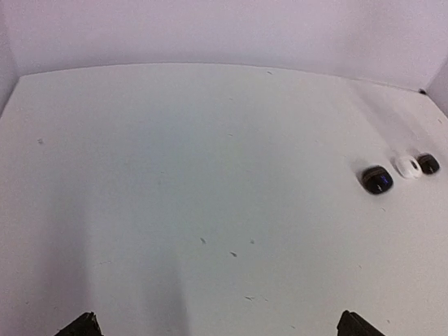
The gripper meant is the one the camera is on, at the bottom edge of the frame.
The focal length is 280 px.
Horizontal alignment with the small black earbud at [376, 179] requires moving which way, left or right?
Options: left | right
right
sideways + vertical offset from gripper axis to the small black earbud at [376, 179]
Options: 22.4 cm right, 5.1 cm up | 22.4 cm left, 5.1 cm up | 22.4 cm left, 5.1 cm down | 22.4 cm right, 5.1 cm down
22.4 cm right, 5.1 cm down
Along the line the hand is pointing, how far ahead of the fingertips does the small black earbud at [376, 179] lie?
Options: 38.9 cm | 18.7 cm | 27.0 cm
27.0 cm
